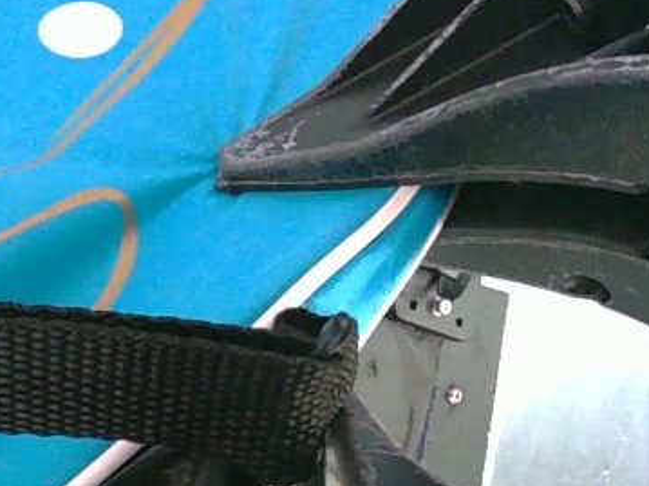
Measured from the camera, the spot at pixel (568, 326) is 0.53 m away.
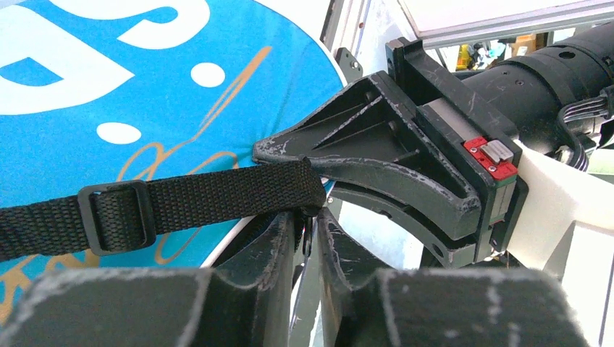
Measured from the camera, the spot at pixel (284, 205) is 0.12 m away.
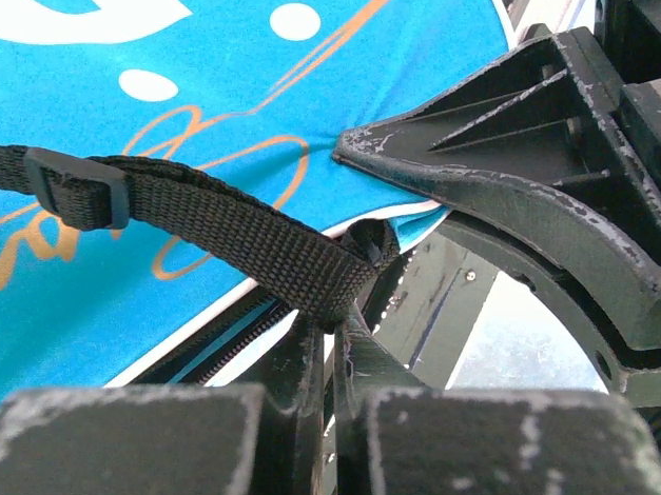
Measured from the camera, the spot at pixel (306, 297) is 0.11 m away.
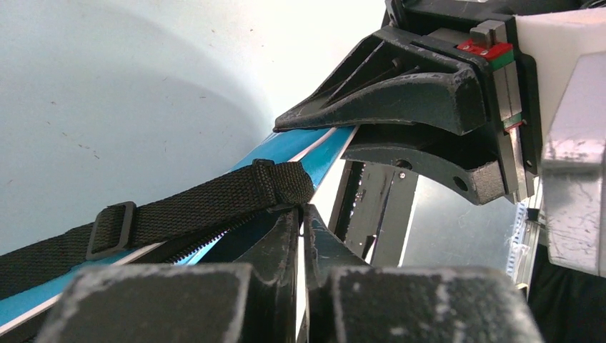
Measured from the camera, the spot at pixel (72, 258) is 0.12 m away.
